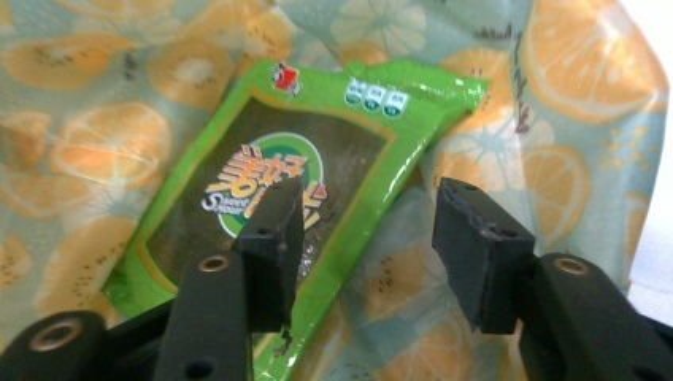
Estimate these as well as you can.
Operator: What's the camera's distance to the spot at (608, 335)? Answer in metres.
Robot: 0.050m
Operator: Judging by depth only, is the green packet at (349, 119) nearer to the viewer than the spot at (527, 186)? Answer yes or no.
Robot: no
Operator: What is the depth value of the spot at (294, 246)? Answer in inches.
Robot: 3.4in
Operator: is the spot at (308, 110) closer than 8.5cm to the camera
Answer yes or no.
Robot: no
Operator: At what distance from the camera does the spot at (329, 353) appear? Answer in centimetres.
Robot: 11.1cm
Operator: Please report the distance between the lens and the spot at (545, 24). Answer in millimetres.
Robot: 103mm
